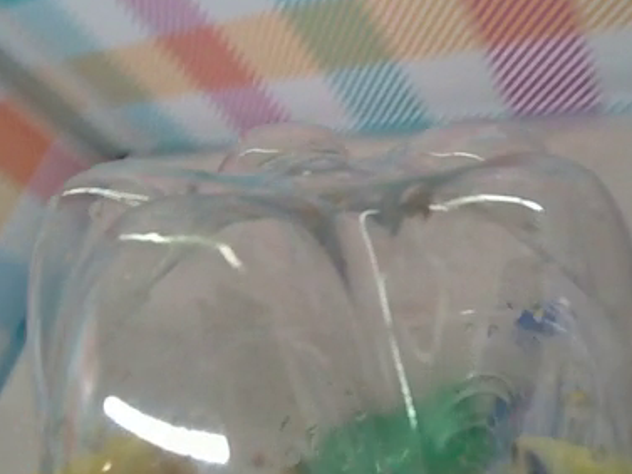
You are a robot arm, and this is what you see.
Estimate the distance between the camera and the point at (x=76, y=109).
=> 36.3 in
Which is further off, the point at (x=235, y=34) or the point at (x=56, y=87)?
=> the point at (x=56, y=87)
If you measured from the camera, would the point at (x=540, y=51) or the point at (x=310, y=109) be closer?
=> the point at (x=540, y=51)
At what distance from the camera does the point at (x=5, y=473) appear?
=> 28.8 in
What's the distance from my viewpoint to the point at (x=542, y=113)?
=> 24.9 in
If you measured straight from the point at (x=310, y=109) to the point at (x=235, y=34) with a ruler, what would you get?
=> 4.9 in
